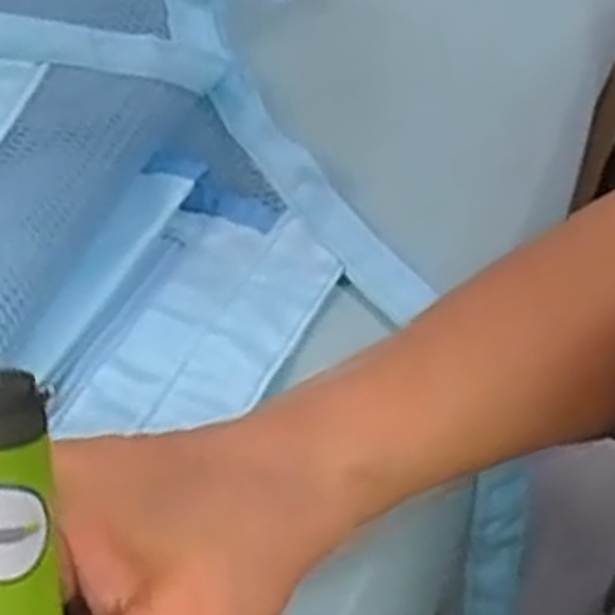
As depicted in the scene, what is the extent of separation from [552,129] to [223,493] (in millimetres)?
292

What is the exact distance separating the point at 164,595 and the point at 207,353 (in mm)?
129

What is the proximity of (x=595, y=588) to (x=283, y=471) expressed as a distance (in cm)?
26.8

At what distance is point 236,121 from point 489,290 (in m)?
0.159

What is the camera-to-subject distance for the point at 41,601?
25.0 cm

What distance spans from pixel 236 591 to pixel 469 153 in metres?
0.269

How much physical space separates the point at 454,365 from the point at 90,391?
11.6 centimetres

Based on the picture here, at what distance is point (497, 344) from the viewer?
320 millimetres

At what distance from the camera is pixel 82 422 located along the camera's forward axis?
35.4 centimetres

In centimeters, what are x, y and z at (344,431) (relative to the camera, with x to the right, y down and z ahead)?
(0.9, 3.1, 29.1)

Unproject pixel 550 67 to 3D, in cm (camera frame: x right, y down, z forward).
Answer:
(10.9, -10.8, 52.1)

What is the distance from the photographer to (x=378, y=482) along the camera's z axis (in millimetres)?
295

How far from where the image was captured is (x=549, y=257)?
13.57 inches

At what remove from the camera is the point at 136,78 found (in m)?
0.417

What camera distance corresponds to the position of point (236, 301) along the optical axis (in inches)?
15.44

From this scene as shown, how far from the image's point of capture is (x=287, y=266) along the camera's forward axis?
40.1 centimetres

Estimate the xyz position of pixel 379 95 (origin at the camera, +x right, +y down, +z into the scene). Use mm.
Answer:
(30, -89, 485)

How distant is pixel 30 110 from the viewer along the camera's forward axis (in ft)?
1.273
